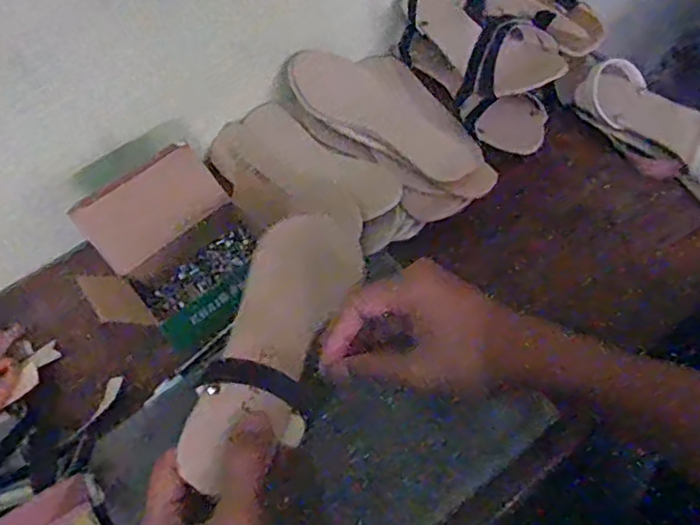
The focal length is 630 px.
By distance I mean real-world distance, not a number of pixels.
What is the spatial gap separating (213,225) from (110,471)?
0.721ft

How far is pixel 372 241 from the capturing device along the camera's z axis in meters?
0.536

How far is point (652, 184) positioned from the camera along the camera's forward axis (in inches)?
22.78

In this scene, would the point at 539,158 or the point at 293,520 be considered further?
the point at 539,158

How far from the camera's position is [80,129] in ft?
1.886

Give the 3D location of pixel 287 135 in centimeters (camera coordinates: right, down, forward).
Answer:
(-6.4, -13.2, 65.1)

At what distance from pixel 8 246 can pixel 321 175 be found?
30.1 cm

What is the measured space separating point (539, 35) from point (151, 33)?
14.61 inches

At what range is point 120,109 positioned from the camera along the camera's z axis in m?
0.597

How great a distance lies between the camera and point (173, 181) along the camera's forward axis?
56.1 centimetres

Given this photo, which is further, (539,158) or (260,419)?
(539,158)

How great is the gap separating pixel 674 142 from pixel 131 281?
1.666ft

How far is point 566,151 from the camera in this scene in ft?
2.026

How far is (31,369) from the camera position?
531mm

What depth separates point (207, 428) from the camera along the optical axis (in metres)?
0.360

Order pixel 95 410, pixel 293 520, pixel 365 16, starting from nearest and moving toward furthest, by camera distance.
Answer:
pixel 293 520 < pixel 95 410 < pixel 365 16

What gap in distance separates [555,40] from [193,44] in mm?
356

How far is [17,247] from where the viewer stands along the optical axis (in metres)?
0.609

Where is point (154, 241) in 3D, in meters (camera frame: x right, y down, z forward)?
(-0.170, -0.019, 0.558)

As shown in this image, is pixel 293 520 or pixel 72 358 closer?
pixel 293 520

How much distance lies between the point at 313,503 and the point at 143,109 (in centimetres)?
42.1

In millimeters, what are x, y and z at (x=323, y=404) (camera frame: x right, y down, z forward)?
(-16, 86, 388)

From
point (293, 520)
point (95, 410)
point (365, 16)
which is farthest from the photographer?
point (365, 16)
